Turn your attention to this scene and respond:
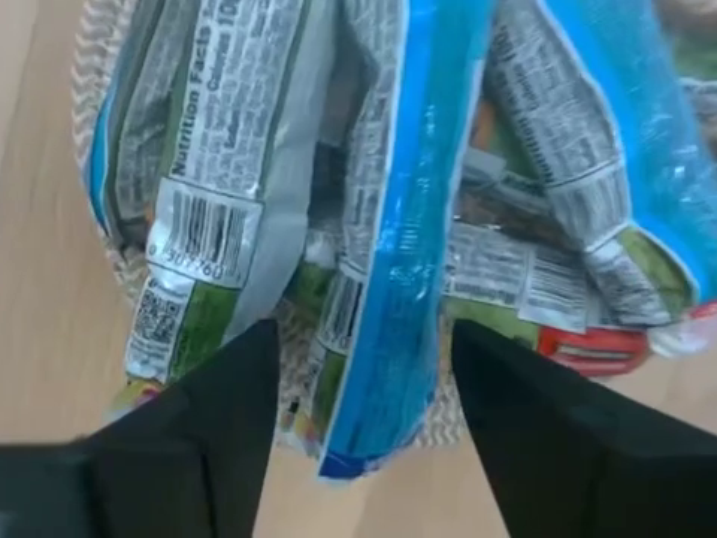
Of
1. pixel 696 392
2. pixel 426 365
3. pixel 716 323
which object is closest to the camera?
pixel 426 365

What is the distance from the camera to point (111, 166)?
0.105m

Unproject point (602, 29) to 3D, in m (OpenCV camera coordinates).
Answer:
(0.053, -0.053, 0.111)

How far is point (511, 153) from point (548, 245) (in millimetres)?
29

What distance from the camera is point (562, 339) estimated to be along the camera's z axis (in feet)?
0.460

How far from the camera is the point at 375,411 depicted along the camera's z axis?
113mm

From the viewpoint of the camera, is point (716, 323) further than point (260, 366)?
Yes

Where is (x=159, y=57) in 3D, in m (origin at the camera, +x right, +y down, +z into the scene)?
(-0.042, -0.044, 0.098)

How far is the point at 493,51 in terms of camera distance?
115mm

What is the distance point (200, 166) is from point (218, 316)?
32 mm

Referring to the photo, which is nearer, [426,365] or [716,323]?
[426,365]

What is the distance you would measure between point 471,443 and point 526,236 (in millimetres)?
80

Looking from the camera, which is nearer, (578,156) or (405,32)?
(405,32)

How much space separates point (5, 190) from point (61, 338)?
4.7cm

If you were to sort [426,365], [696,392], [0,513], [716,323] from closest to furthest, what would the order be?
[0,513]
[426,365]
[716,323]
[696,392]

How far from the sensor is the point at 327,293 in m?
0.115

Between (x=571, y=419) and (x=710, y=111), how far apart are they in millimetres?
108

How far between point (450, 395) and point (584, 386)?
90 millimetres

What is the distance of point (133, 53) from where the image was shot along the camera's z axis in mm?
100

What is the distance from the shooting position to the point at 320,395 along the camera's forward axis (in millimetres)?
114

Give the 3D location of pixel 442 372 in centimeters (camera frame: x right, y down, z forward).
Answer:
(2.6, 3.3, 15.5)

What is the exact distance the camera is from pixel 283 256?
109mm

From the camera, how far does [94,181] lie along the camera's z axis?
0.108m
